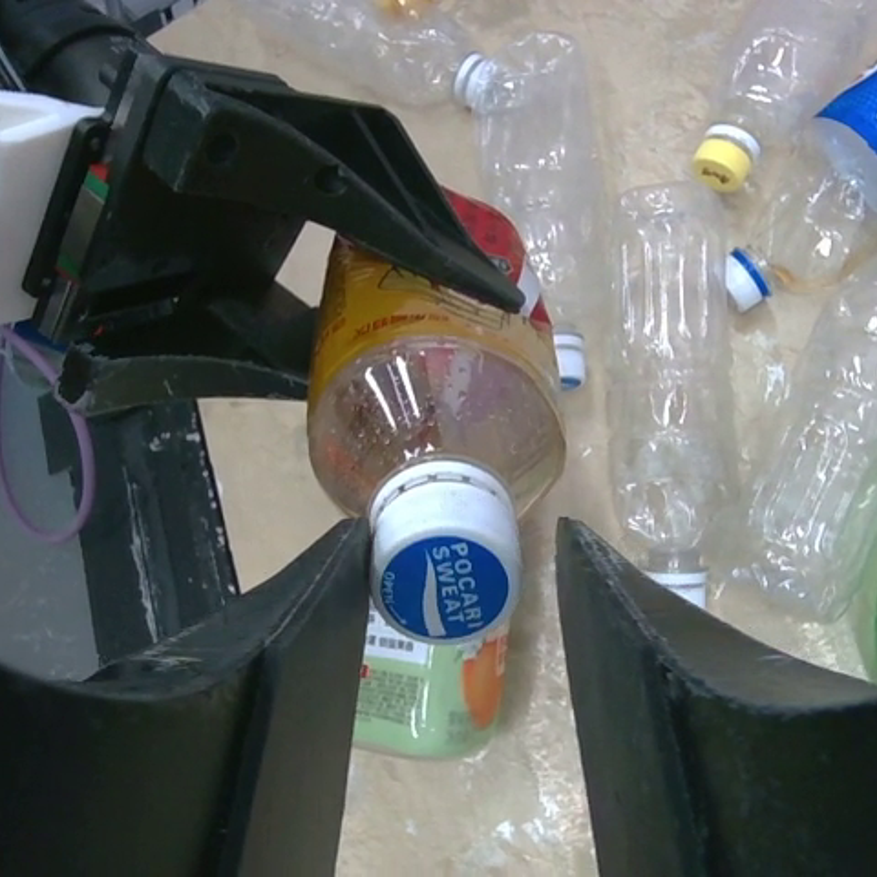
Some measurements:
**Question:** If a detector's box slid from the white cap seen at (446,539) onto the yellow cap seen at (722,163) by mistake, did it slide right or left?
**Answer:** right

**Question:** The arm sets a ruler down so it separates the yellow cap seen at (722,163) from the white cap seen at (446,539). Which side of the ruler is the yellow cap seen at (722,163) on in the image, left or right?
**Answer:** right

**Question:** Would `dist(the white cap seen at (446,539)) < dist(the yellow cap seen at (722,163))` evaluate to true, with dist measured from the camera?
**Answer:** yes

